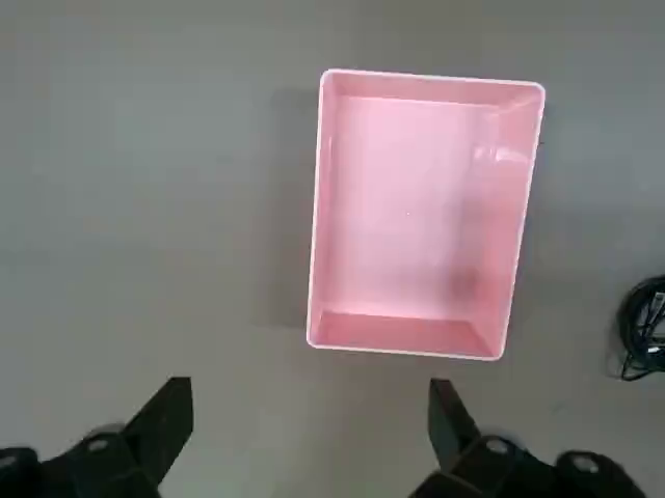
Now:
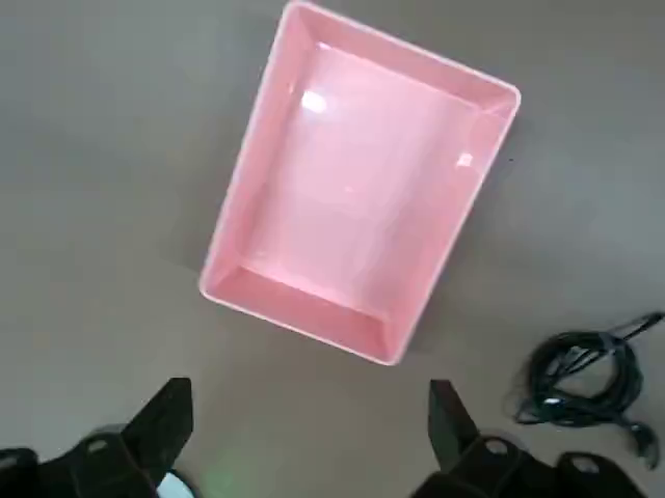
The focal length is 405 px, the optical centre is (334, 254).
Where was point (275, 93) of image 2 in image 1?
[327, 150]
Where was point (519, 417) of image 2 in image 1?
[624, 374]
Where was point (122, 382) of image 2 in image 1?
[244, 449]
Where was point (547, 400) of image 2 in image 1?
[648, 351]
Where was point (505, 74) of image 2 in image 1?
[515, 71]
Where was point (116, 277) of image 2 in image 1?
[217, 353]
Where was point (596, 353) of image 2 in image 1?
out of view
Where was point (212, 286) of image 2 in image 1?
[314, 335]
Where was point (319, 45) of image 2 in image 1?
[348, 98]
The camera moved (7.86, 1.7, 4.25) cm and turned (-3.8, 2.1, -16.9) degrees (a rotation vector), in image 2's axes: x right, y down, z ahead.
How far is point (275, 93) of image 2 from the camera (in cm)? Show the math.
Match in image 1: (327, 150)
Lens distortion: small
Corrected for the turn = (327, 150) rotated by (3.8, -2.1, 16.9) degrees = (347, 122)
Disparity in x = 347 - 275 = 72 px
Pixels from centre = 347 - 334 = 13 px
Depth = (focal length × move right - pixels from centre × move ahead) / disparity = (405 × 7.86 - 13 × 4.25) / 72 = (3183.3 - 55.25) / 72 = 3128.05 / 72 = 43.4 cm
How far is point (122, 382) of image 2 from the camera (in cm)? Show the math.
Match in image 1: (244, 449)
Lens distortion: small
Corrected for the turn = (244, 449) rotated by (3.8, -2.1, 16.9) degrees = (183, 383)
Disparity in x = 183 - 122 = 61 px
Pixels from centre = 183 - 334 = -151 px
Depth = (focal length × move right - pixels from centre × move ahead) / disparity = (405 × 7.86 - (-151) × 4.25) / 61 = (3183.3 - (-641.75)) / 61 = 3825.05 / 61 = 62.7 cm
